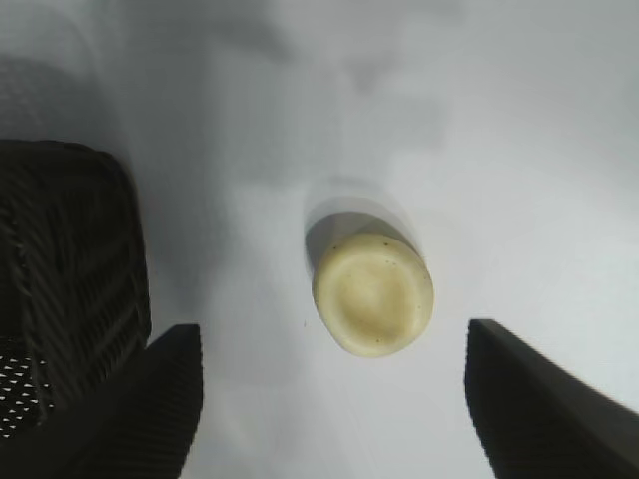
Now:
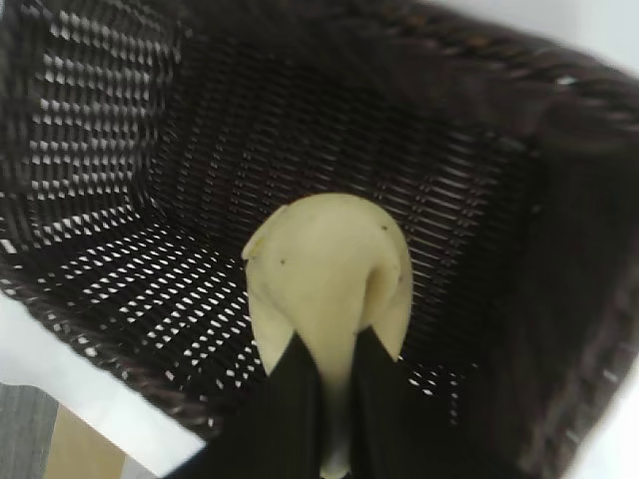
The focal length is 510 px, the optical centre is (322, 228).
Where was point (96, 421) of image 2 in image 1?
out of view
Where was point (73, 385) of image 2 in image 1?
out of view
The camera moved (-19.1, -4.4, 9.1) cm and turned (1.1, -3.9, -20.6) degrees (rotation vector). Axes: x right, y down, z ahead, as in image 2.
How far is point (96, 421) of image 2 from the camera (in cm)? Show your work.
Match in image 1: out of view, so can't triangulate
Estimated depth: about 32.6 cm
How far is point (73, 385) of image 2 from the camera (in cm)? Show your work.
Match in image 1: out of view, so can't triangulate
Estimated depth: about 32.9 cm
